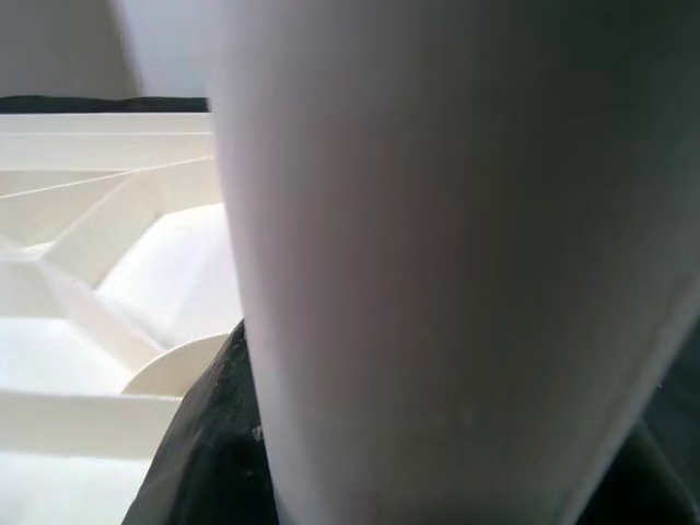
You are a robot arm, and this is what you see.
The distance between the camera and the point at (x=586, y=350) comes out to 55 mm.
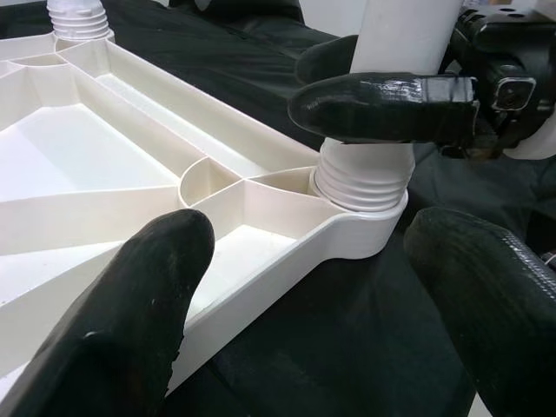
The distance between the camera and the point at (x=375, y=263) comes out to 179 mm.
